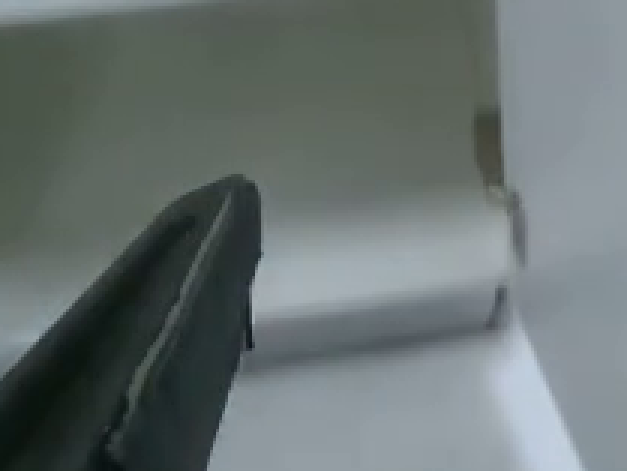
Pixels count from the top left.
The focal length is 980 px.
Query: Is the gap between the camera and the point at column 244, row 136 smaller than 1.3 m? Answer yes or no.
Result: yes
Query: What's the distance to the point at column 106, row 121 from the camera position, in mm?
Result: about 782 mm
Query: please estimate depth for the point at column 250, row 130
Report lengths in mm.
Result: about 751 mm
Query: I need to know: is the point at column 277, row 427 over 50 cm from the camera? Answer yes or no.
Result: yes
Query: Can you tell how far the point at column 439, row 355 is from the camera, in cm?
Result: about 77 cm
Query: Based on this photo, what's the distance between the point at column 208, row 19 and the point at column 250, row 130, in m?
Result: about 0.11 m
